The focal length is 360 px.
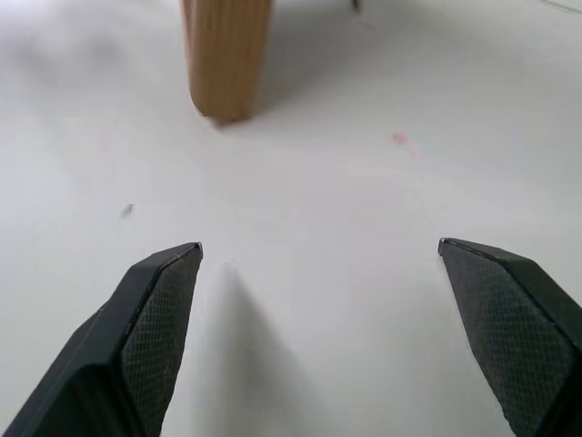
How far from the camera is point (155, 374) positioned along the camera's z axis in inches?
2.62

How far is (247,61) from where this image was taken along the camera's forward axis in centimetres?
14.5

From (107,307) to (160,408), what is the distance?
0.022m

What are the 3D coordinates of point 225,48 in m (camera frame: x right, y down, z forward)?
(-0.024, -0.066, 0.138)

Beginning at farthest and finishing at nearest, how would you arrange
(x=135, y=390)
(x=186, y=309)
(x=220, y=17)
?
(x=220, y=17) → (x=186, y=309) → (x=135, y=390)

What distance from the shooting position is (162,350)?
70mm

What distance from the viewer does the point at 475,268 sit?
84 millimetres

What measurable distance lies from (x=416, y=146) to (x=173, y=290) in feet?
0.362

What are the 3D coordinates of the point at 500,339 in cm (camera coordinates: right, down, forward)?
(4.4, 2.5, 7.3)

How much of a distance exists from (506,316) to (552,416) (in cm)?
1.8

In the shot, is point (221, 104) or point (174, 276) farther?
point (221, 104)

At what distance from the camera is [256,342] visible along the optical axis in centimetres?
10.7

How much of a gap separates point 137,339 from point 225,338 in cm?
5.0

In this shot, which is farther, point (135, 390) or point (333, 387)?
point (333, 387)

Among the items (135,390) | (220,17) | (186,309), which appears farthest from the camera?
(220,17)

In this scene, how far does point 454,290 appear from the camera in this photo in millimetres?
90

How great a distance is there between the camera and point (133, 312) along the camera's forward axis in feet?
0.207

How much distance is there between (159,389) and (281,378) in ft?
0.137

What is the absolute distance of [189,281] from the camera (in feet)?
0.296

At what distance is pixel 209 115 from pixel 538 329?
144 mm

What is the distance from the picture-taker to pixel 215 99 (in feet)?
0.516

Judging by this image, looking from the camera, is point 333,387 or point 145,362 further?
point 333,387

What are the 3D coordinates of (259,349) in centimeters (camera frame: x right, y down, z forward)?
(-0.8, 3.9, 10.6)
